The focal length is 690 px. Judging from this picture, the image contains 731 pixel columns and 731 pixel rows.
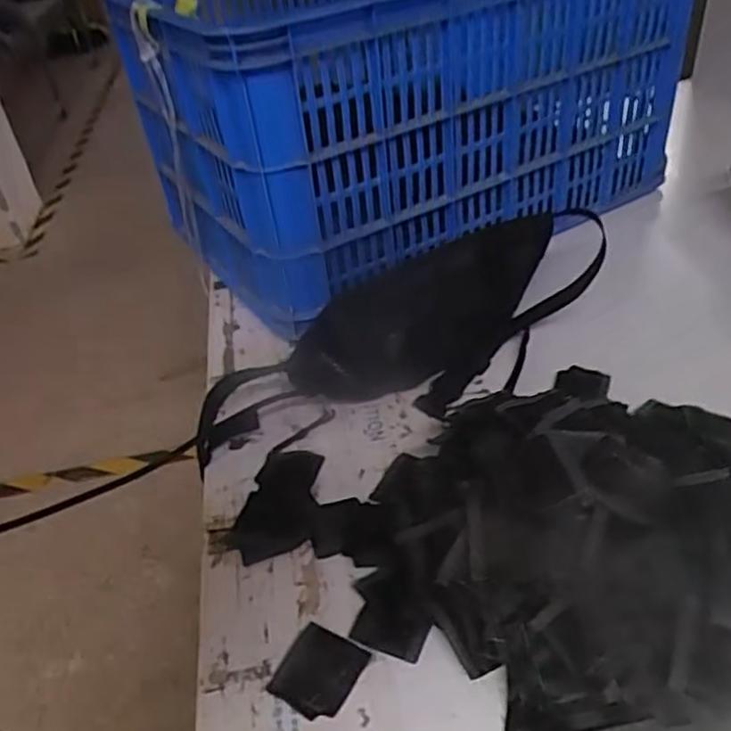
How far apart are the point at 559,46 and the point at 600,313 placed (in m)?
0.286

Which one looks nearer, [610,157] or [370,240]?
[370,240]

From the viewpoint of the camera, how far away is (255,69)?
0.570 meters

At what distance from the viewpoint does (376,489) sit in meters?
0.560

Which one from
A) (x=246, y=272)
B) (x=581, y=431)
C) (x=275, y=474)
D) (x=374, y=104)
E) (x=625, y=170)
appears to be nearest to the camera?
(x=581, y=431)

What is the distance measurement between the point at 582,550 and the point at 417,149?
455 millimetres

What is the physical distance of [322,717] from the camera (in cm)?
42.0

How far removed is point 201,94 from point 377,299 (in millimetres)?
269

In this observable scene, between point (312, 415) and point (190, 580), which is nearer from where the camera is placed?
point (312, 415)

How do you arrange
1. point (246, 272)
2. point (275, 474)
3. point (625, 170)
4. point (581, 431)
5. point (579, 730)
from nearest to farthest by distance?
point (579, 730) → point (581, 431) → point (275, 474) → point (246, 272) → point (625, 170)

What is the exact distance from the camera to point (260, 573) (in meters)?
0.512

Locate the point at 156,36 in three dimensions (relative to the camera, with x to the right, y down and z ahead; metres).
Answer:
(-0.205, -0.322, 0.674)

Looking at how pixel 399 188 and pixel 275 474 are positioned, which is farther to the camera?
pixel 399 188

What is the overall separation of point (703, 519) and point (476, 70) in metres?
0.494

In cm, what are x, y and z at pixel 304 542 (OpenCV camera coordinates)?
(-4.6, 13.4, 52.1)

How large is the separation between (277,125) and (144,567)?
3.857ft

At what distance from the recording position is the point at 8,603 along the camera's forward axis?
57.80 inches

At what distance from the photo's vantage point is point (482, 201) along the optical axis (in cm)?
78.3

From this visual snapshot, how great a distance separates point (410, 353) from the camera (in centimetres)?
63.6

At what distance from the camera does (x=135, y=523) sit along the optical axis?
1589mm

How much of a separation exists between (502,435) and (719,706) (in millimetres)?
190

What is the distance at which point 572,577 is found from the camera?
0.387 metres

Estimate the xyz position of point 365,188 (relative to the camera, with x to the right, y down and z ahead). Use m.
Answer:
(0.000, -0.180, 0.698)
